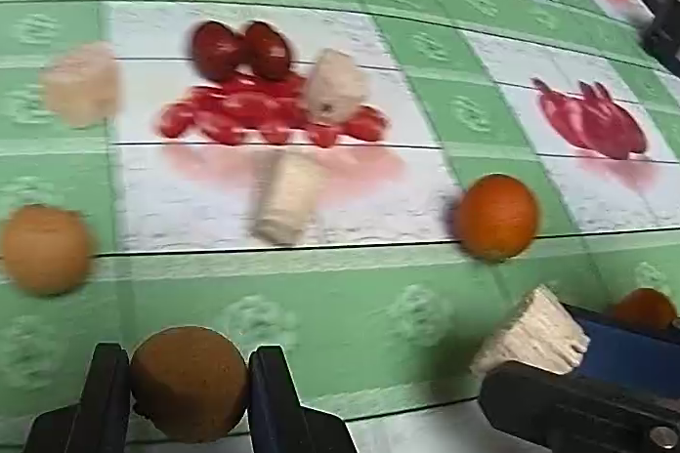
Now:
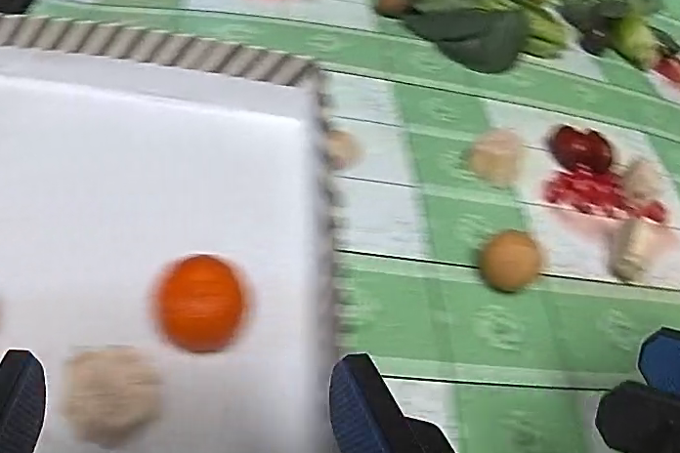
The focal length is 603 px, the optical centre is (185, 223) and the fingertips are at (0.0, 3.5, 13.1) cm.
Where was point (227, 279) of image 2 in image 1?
out of view
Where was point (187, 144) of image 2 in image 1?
out of view
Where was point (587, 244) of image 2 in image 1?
[220, 194]
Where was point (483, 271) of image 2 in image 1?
[9, 265]
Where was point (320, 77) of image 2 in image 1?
out of view
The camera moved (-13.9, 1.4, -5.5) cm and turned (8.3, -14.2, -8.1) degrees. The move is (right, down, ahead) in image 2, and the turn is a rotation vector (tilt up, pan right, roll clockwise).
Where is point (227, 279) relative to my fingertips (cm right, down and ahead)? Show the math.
Same point in image 1: out of view, so can't triangulate
Depth ~ 19.7 cm
Right of the camera = (x - centre x) * depth / focal length = (227 - 185) * 19.7 / 603 = 1.4 cm
Down from the camera = (y - centre y) * depth / focal length = (279 - 223) * 19.7 / 603 = 1.8 cm
Offset = (right, down, depth) - fingertips = (1.4, 1.8, 19.7) - (0.0, 3.5, 13.1) = (1.4, -1.7, 6.6) cm
Is that point where the fingertips would close? no
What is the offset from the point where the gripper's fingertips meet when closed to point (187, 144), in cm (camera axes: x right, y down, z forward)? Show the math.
Same point in image 1: out of view, so can't triangulate
Depth ~ 28.0 cm
Right of the camera = (x - centre x) * depth / focal length = (187 - 185) * 28.0 / 603 = 0.1 cm
Down from the camera = (y - centre y) * depth / focal length = (144 - 223) * 28.0 / 603 = -3.7 cm
Offset = (right, down, depth) - fingertips = (0.1, -3.7, 28.0) - (0.0, 3.5, 13.1) = (0.1, -7.2, 14.9) cm
Is that point where the fingertips would close? no
